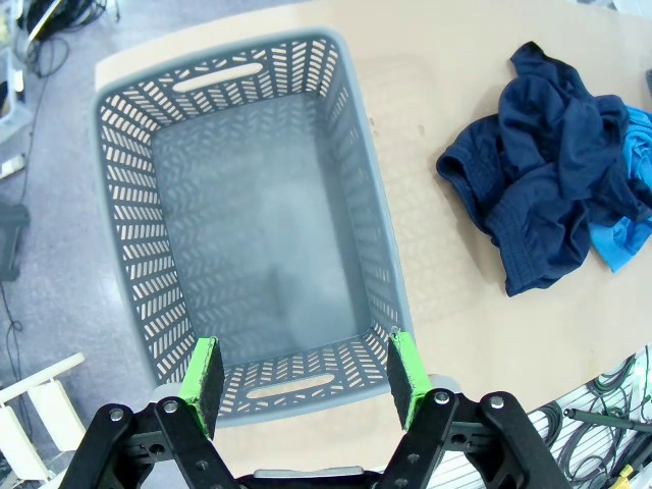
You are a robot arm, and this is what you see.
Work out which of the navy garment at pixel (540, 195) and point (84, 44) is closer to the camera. navy garment at pixel (540, 195)
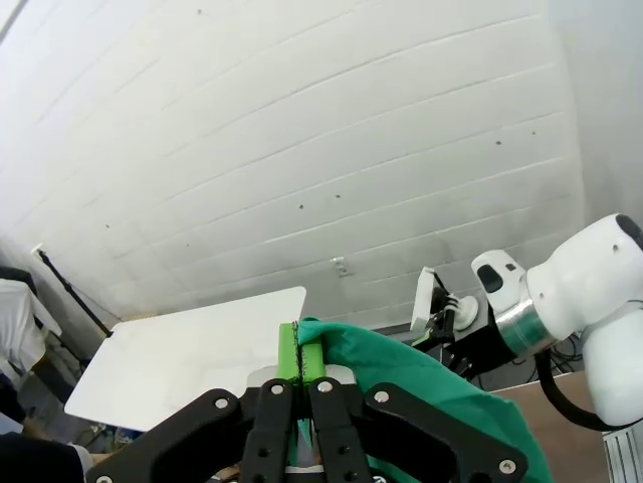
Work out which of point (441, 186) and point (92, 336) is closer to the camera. point (441, 186)
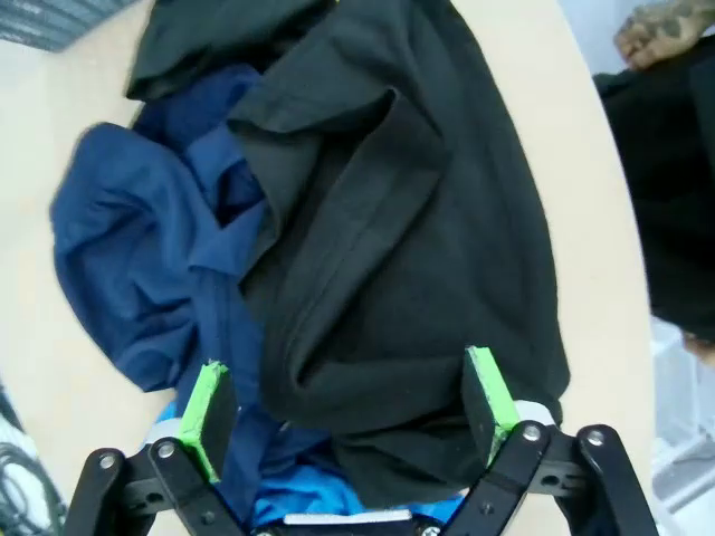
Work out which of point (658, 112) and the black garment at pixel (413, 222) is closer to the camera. black garment at pixel (413, 222)
